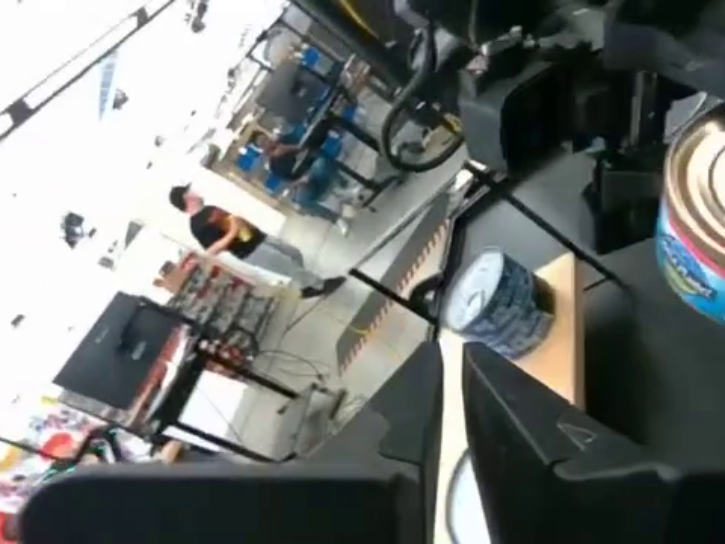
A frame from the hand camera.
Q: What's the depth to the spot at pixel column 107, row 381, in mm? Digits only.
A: 2955
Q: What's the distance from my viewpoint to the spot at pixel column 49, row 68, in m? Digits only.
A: 3.031
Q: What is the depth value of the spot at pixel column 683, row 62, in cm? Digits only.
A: 18.7
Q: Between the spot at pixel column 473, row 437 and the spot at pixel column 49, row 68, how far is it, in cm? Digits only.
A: 368.0
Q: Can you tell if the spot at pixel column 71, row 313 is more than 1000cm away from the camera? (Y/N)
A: N.
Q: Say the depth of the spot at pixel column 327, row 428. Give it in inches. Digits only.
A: 124.1
